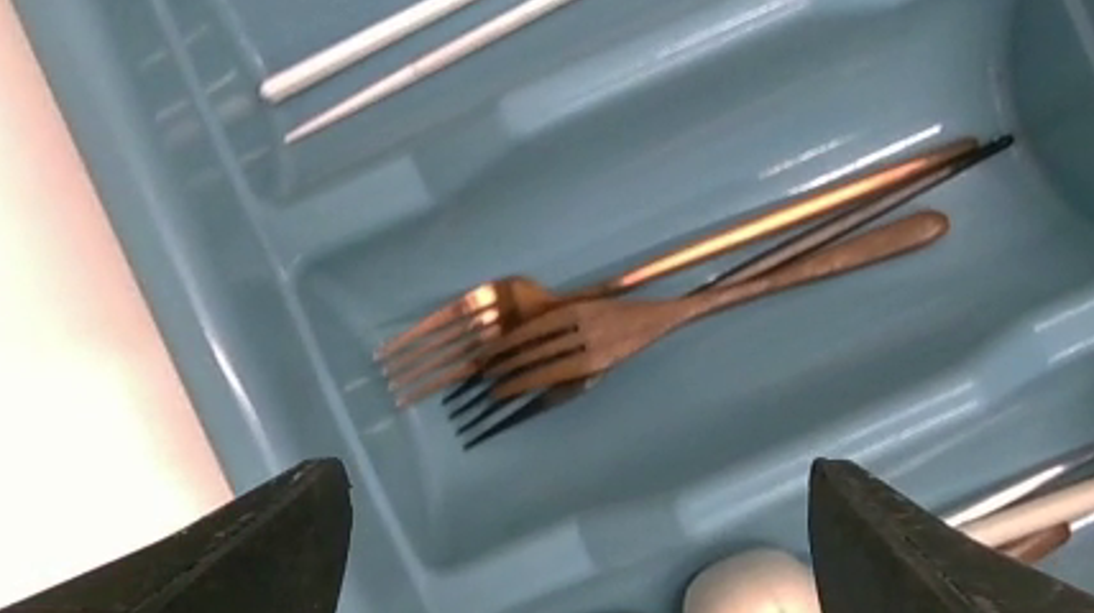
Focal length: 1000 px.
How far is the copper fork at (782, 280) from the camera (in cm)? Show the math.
Actual span: about 16.5 cm
Endpoints: (478, 372), (948, 231)
Span in the image = sqrt((948 - 478)^2 + (372 - 231)^2) = 491 px
Distance = focal length * actual span / span in the image = 1000 * 16.5 / 491 = 33.6 cm
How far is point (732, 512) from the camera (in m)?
0.278
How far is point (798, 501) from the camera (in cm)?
28.3
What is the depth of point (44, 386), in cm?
35.0
